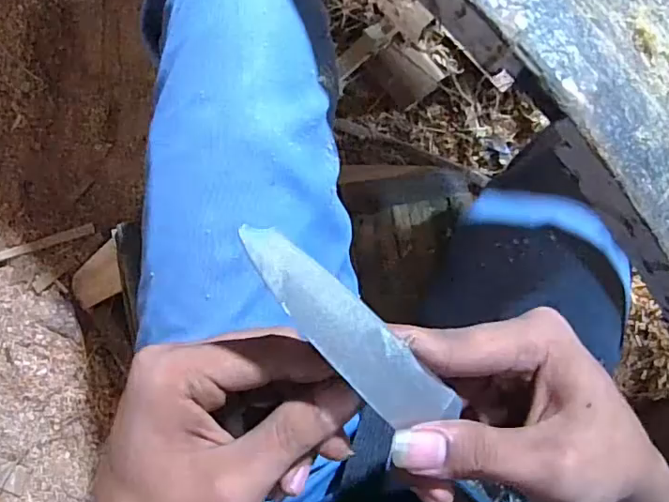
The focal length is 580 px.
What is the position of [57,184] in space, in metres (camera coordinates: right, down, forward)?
(-0.437, -0.109, 0.839)

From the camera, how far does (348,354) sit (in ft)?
0.641

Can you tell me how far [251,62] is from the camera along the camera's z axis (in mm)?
330

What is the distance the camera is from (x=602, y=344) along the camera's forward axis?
466mm

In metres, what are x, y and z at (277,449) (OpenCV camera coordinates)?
(-0.020, 0.072, 0.201)

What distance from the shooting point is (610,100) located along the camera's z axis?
0.294 meters

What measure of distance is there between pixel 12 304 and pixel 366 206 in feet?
1.961

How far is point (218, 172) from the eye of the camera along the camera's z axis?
12.79 inches

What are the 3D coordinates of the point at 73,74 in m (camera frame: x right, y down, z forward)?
(-0.424, -0.299, 0.854)

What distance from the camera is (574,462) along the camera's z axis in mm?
189

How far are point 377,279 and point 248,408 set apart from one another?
31.6 centimetres

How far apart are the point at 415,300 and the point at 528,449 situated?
1.170ft

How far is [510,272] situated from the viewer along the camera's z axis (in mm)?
470

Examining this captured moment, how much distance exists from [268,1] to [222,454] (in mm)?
269

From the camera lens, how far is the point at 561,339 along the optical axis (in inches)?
8.36

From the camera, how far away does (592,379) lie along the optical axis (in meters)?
0.208
